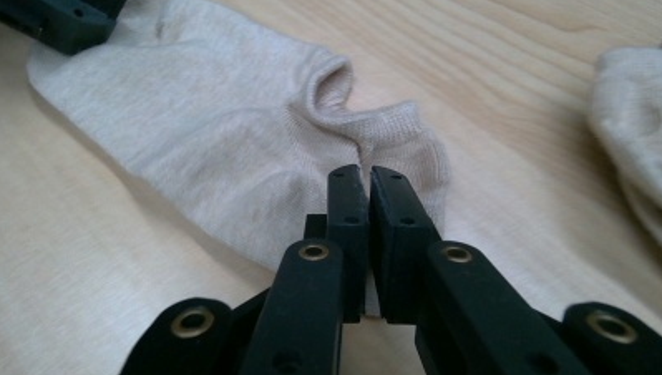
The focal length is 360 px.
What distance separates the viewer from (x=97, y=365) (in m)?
0.10

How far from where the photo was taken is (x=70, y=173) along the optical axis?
0.407 feet

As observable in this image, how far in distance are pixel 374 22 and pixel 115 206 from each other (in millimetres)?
126

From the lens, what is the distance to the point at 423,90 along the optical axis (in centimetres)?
14.0

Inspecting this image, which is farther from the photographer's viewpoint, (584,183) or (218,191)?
(584,183)

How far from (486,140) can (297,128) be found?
2.68 inches

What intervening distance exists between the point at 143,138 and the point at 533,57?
0.502ft

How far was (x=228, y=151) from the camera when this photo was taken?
0.10 meters

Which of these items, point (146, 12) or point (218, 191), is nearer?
point (218, 191)

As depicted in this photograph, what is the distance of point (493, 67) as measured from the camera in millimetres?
146

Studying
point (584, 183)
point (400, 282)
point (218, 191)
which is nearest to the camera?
point (400, 282)

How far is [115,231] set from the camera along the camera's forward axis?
0.378 ft

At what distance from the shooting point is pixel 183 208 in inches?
3.96

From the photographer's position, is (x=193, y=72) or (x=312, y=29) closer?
(x=193, y=72)

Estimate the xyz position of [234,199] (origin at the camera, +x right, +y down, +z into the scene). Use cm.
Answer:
(-2.6, 0.3, 10.0)

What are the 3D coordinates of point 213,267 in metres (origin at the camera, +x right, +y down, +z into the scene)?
(-0.034, 0.023, 0.105)

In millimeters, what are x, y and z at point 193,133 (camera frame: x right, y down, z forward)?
(-42, -16, 110)

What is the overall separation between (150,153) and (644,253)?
0.505 feet

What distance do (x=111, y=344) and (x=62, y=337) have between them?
0.01 meters

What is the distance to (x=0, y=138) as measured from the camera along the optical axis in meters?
0.13

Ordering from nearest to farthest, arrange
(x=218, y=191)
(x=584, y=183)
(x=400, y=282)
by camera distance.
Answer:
(x=400, y=282), (x=218, y=191), (x=584, y=183)

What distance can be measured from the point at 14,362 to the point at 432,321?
0.11 metres

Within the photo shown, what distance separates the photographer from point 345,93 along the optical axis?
13.0 centimetres
